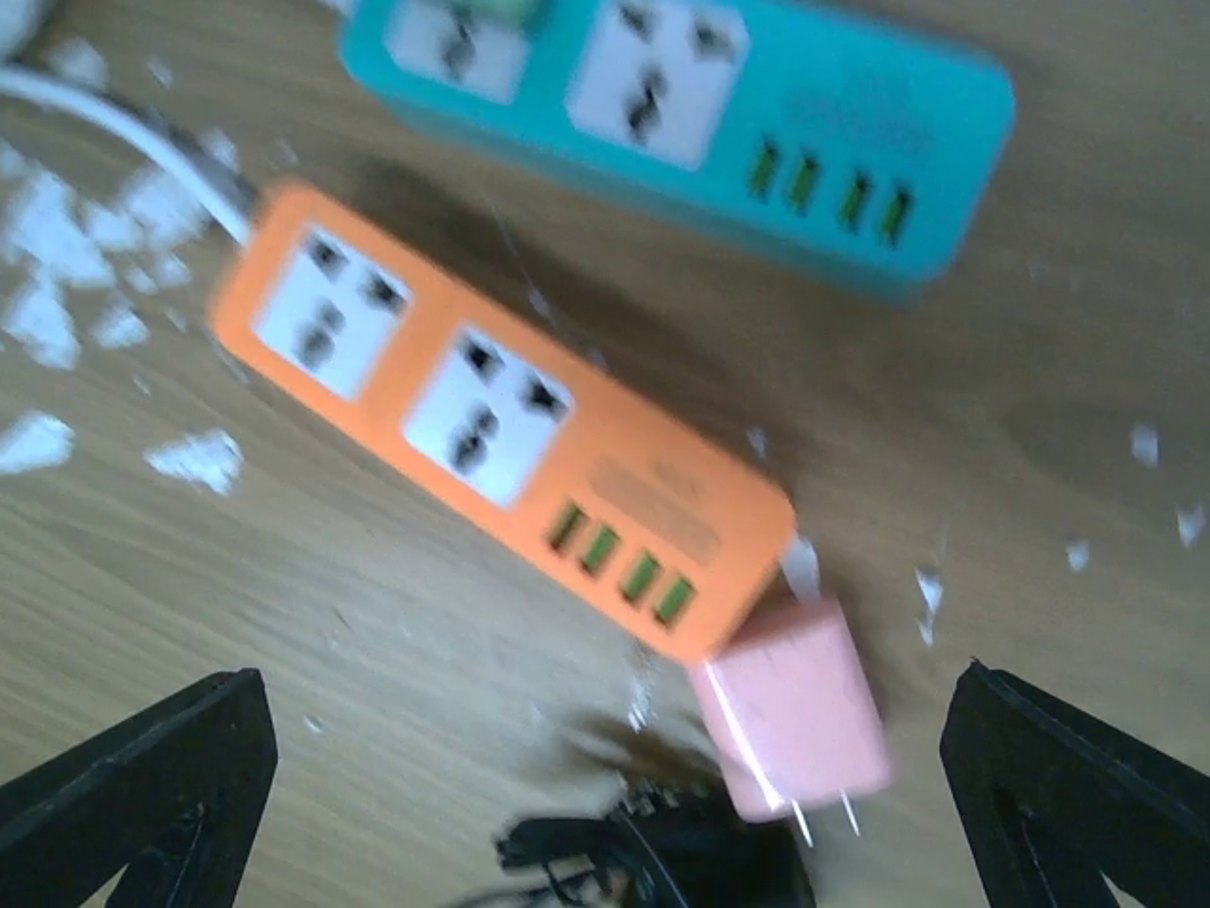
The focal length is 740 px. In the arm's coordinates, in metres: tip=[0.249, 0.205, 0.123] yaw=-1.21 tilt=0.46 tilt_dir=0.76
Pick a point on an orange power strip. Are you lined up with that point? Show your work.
Orange power strip: at (619, 502)
Spot straight below the gripper: (677, 581)
Gap right in the picture ≈ -0.013 m
Gap up in the picture ≈ 0.019 m
Picture right, in the arm's axes = (cos(yaw), sin(yaw)) = (cos(-1.21), sin(-1.21)) = (0.353, -0.936)
Picture up, in the arm's axes = (-sin(yaw), cos(yaw)) = (0.936, 0.353)
Move = gap right × picture right + gap up × picture up = -0.013 × (0.353, -0.936) + 0.019 × (0.936, 0.353) = (0.013, 0.019) m
Target = tip + move = (0.249, 0.205) + (0.013, 0.019) = (0.262, 0.224) m
Distance to move = √(0.013² + 0.019²) = 0.023 m
Lined up (within 0.02 m)? 0.023 ≥ 0.02, so no
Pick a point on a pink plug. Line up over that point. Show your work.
Pink plug: at (783, 695)
Spot straight below the gripper: (677, 581)
Gap right in the picture ≈ 0.026 m
Gap up in the picture ≈ -0.028 m
Picture right, in the arm's axes = (cos(yaw), sin(yaw)) = (cos(-1.21), sin(-1.21)) = (0.353, -0.936)
Picture up, in the arm's axes = (-sin(yaw), cos(yaw)) = (0.936, 0.353)
Move = gap right × picture right + gap up × picture up = 0.026 × (0.353, -0.936) + (-0.028) × (0.936, 0.353) = (-0.017, -0.034) m
Target = tip + move = (0.249, 0.205) + (-0.017, -0.034) = (0.232, 0.171) m
Distance to move = √((-0.017)² + (-0.034)²) = 0.038 m
Lined up before moving (within 0.02 m)? 0.038 ≥ 0.02, so no
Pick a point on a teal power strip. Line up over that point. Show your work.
Teal power strip: at (829, 140)
Spot straight below the gripper: (677, 581)
Gap right in the picture ≈ 0.035 m
Gap up in the picture ≈ 0.101 m
Picture right, in the arm's axes = (cos(yaw), sin(yaw)) = (cos(-1.21), sin(-1.21)) = (0.353, -0.936)
Picture up, in the arm's axes = (-sin(yaw), cos(yaw)) = (0.936, 0.353)
Move = gap right × picture right + gap up × picture up = 0.035 × (0.353, -0.936) + 0.101 × (0.936, 0.353) = (0.107, 0.003) m
Target = tip + move = (0.249, 0.205) + (0.107, 0.003) = (0.356, 0.208) m
Distance to move = √(0.107² + 0.003²) = 0.107 m
Lined up before moving (within 0.02 m)? 0.107 ≥ 0.02, so no
